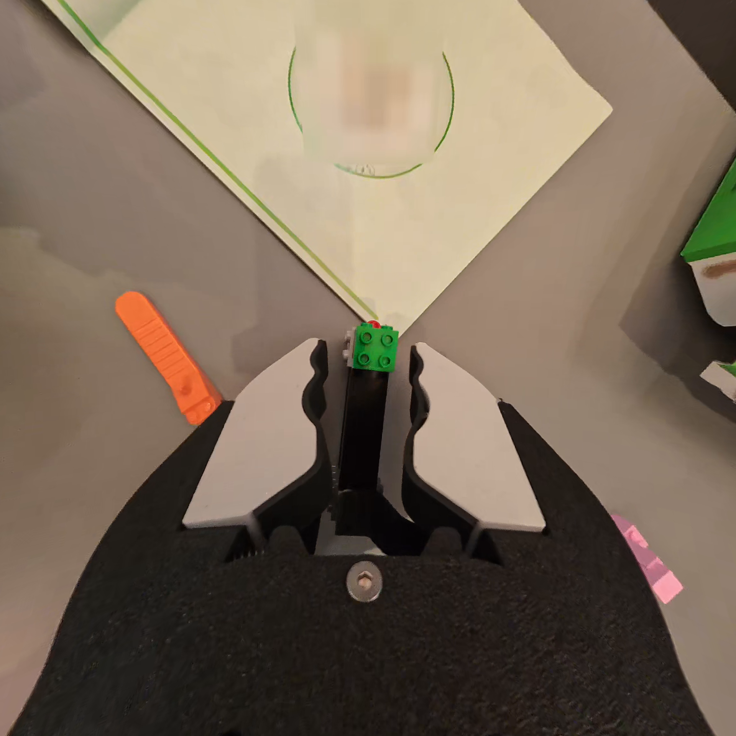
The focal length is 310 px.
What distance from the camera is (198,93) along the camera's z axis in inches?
5.92

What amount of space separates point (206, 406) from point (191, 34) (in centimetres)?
17.9

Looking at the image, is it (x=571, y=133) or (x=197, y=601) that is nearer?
(x=197, y=601)

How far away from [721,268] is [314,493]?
23.5 cm

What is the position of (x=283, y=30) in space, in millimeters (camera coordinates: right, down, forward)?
(-42, -166, 152)

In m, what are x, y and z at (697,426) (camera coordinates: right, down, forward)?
(0.205, 0.037, 0.192)

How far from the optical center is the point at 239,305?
0.527 feet

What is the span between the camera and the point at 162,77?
0.486 ft

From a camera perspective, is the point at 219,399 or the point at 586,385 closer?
the point at 219,399

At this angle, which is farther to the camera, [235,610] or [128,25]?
[128,25]

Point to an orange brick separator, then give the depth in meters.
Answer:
(167, 358), 0.153 meters

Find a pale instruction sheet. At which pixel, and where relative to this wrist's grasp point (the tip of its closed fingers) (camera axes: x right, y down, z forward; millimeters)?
[398, 239], offset (16, -59, 22)

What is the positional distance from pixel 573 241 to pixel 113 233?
0.800ft

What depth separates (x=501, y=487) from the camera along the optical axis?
0.07 metres

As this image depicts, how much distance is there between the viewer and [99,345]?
15.4 cm

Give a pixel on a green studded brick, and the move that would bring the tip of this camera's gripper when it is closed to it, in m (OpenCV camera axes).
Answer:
[374,350], offset (0.002, 0.003, -0.026)

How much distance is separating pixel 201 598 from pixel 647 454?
0.802 ft

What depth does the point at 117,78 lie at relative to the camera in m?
0.15

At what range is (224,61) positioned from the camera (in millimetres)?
151

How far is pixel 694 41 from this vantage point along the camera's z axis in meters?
0.17
